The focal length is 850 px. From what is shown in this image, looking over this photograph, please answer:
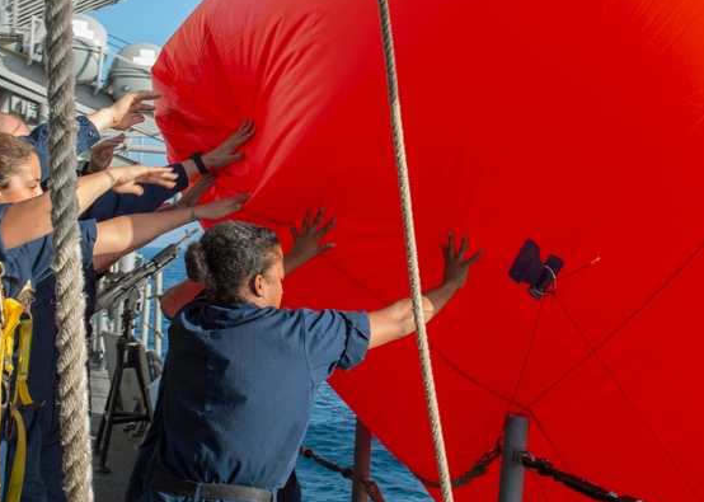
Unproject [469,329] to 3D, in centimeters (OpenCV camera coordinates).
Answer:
(37, 25, 273)

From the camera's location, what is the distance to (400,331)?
7.84ft

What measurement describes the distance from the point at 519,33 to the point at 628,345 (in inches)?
36.6

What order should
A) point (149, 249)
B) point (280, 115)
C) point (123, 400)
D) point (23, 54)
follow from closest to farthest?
point (280, 115) → point (123, 400) → point (23, 54) → point (149, 249)

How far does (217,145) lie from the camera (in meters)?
3.47

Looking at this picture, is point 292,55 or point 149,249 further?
point 149,249

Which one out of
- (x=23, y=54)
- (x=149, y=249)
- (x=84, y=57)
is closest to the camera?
(x=23, y=54)

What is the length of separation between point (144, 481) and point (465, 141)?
4.49 ft

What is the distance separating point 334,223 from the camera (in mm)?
2781

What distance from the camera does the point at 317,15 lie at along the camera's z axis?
107 inches

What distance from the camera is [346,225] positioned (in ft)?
9.11

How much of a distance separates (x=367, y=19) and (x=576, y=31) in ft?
1.95

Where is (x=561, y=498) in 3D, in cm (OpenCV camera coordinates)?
(68, 81, 288)

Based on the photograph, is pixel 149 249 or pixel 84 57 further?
pixel 149 249

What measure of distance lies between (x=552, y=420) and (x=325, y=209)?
96 centimetres

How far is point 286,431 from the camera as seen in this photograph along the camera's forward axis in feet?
7.30

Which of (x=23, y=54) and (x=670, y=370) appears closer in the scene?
(x=670, y=370)

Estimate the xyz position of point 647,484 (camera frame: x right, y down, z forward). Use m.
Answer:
(0.86, 0.68, 2.57)

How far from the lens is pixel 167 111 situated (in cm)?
372

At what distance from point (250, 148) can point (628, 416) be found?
1537mm

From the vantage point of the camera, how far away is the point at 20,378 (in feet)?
8.21

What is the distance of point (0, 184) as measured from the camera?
2419 millimetres

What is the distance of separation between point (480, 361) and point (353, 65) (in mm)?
1012
